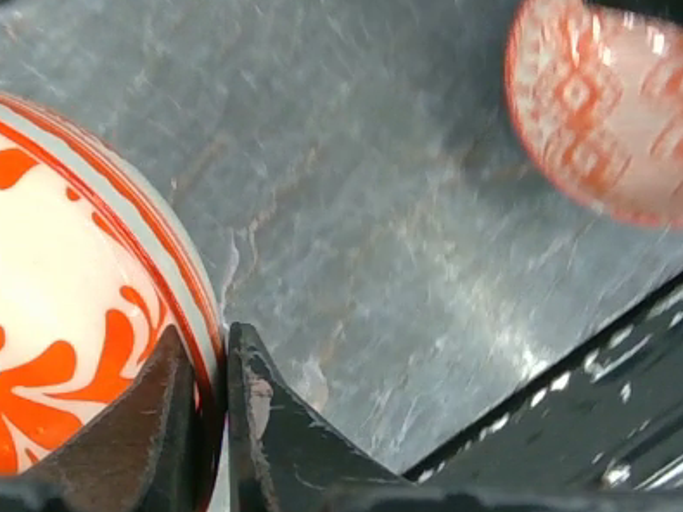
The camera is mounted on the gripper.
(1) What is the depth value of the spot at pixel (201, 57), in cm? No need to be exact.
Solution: That's 35 cm.
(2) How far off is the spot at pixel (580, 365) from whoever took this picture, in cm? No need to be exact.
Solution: The camera is 36 cm from the spot at pixel (580, 365).
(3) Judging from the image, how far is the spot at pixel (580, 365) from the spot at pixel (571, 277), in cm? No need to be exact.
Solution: Best guess: 4 cm.
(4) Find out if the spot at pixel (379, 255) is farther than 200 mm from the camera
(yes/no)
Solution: yes
